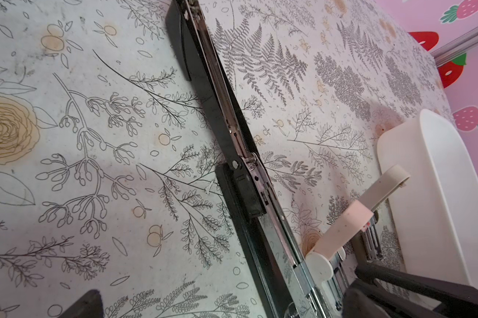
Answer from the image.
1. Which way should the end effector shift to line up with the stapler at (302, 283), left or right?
right
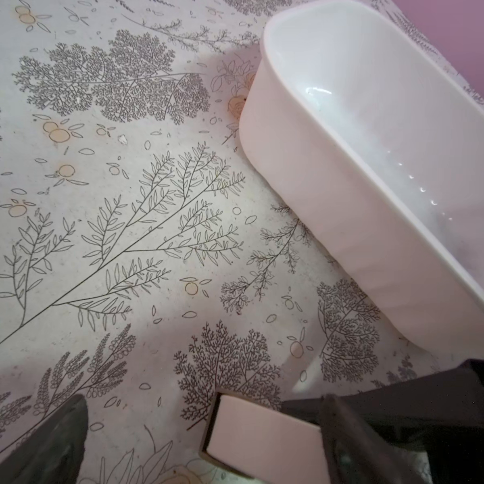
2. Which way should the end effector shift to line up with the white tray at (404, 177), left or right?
right
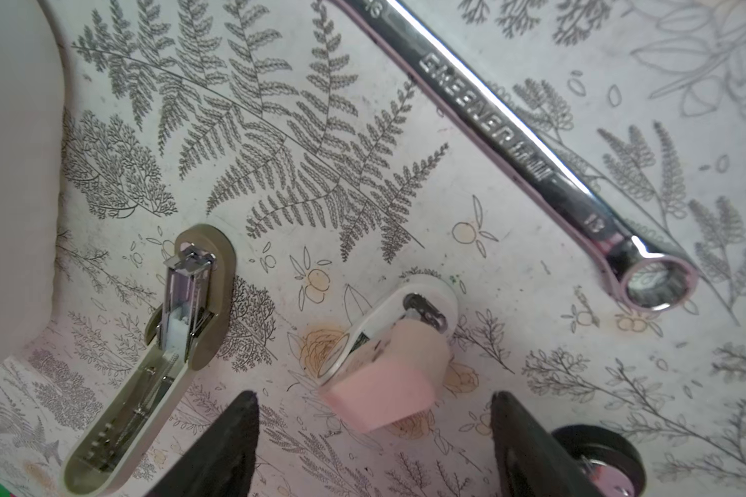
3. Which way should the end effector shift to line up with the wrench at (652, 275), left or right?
right
